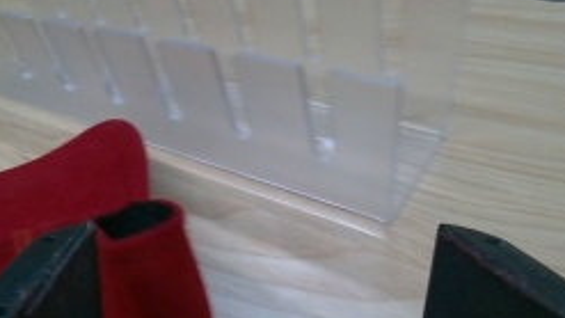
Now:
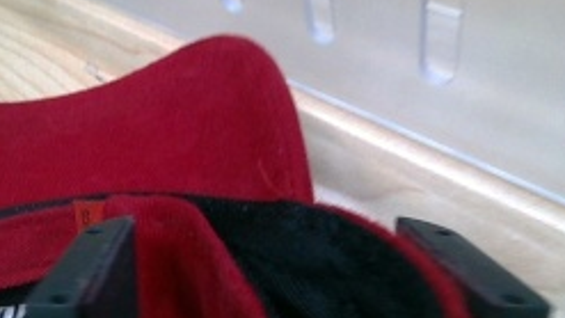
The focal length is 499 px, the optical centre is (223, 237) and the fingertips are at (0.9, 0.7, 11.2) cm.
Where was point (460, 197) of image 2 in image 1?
[275, 210]
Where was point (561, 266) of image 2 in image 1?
[332, 242]
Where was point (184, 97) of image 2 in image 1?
[85, 163]
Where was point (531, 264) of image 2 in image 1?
[315, 243]
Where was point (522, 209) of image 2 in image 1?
[311, 212]
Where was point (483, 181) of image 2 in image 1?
[288, 198]
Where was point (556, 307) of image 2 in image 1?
[329, 266]
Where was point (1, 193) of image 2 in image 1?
out of view
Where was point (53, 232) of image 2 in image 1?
out of view
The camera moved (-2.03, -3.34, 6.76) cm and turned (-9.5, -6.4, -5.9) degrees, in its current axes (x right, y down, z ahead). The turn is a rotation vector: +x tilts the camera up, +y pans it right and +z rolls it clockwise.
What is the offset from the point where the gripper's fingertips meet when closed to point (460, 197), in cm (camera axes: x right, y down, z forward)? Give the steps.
In image 1: (275, 210)
Lens distortion: small
Without the rotation = (275, 210) rotated by (9.5, 6.4, 5.9) degrees = (341, 133)
Disparity in x = 341 − 460 = -119 px
Pixels from centre = 341 − 223 = 118 px
Depth = (focal length × move right − pixels from centre × move ahead) ÷ disparity = (499 × (-2.03) − 118 × 6.76) ÷ (-119) = (-1012.97 − 797.68) ÷ (-119) = -1810.65 ÷ (-119) = 15.2 cm
Right of the camera = (x − centre x) × depth ÷ focal length = (460 − 223) × 15.2 ÷ 499 = 7.2 cm
Down from the camera = (y − centre y) × depth ÷ focal length = (197 − 237) × 15.2 ÷ 499 = -1.2 cm
Offset = (right, down, depth) − fingertips = (7.2, -1.2, 15.2) − (0.9, 0.7, 11.2) = (6.3, -1.9, 4.0) cm
Is that point where the fingertips would close? no
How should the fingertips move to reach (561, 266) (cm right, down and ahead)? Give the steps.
In image 1: (332, 242)
Lens distortion: small
Without the rotation = (332, 242) rotated by (9.5, 6.4, 5.9) degrees = (397, 172)
Disparity in x = 397 − 561 = -164 px
Pixels from centre = 397 − 223 = 174 px
Depth = (focal length × move right − pixels from centre × move ahead) ÷ disparity = (499 × (-2.03) − 174 × 6.76) ÷ (-164) = (-1012.97 − 1176.24) ÷ (-164) = -2189.21 ÷ (-164) = 13.3 cm
Right of the camera = (x − centre x) × depth ÷ focal length = (561 − 223) × 13.3 ÷ 499 = 9.0 cm
Down from the camera = (y − centre y) × depth ÷ focal length = (266 − 237) × 13.3 ÷ 499 = 0.8 cm
Offset = (right, down, depth) − fingertips = (9.0, 0.8, 13.3) − (0.9, 0.7, 11.2) = (8.1, 0.1, 2.1) cm
Is that point where the fingertips would close? no
